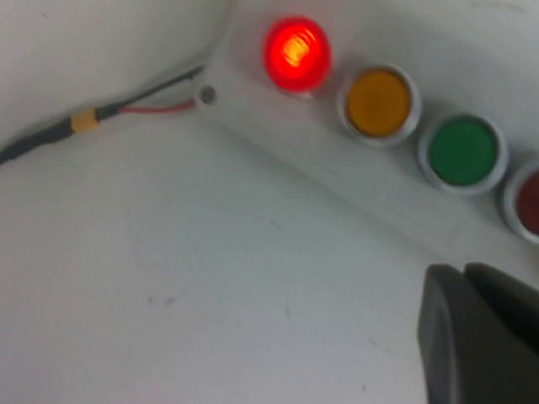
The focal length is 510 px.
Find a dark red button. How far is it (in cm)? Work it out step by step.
Location: (527, 202)
Endpoints: (527, 179), (527, 229)
Size in pixels = 229 − 179 = 50 px
Actual size ≈ 1.8 cm
Distance = focal length × actual size ÷ size in pixels = 510 × 1.8 ÷ 50 = 18.4 cm
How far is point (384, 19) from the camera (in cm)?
20.4
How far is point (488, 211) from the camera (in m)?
0.20
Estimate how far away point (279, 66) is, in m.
0.20
